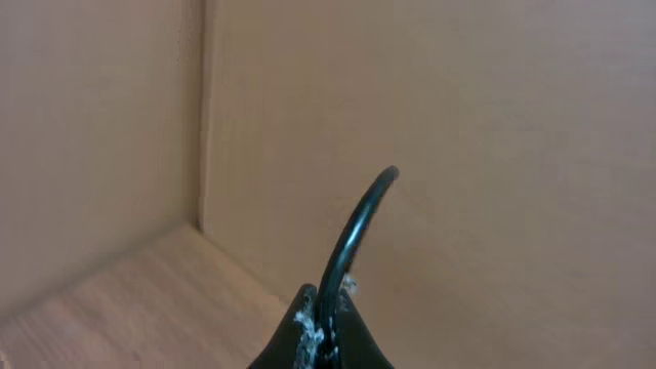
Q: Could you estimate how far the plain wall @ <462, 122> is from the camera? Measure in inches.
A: Around 15.0 inches.
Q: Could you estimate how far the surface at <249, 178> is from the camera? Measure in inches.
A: Around 25.3 inches.
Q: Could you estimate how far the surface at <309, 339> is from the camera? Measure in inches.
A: Around 2.6 inches.
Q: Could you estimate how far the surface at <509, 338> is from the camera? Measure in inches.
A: Around 17.1 inches.
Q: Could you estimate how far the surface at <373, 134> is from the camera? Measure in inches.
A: Around 17.8 inches.
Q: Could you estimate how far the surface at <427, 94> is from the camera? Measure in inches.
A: Around 15.5 inches.
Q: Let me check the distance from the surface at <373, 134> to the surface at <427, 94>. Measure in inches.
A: 3.6 inches or so.
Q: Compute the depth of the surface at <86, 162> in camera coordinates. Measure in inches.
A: Roughly 21.3 inches.
